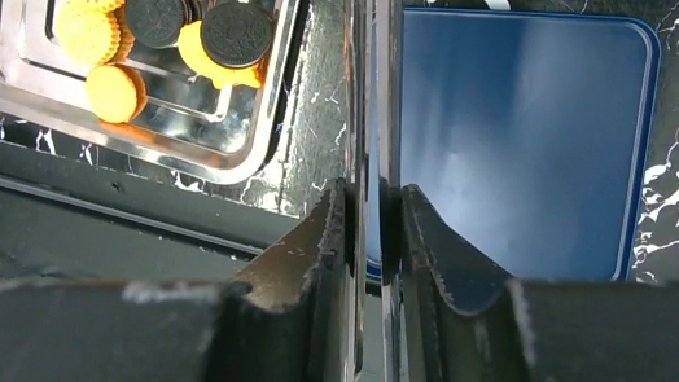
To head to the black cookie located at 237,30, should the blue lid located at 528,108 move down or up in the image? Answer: up
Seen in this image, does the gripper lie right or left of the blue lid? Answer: left
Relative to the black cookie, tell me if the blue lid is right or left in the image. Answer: right
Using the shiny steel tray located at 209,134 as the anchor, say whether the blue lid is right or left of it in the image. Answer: right
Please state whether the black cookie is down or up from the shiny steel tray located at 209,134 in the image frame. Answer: up
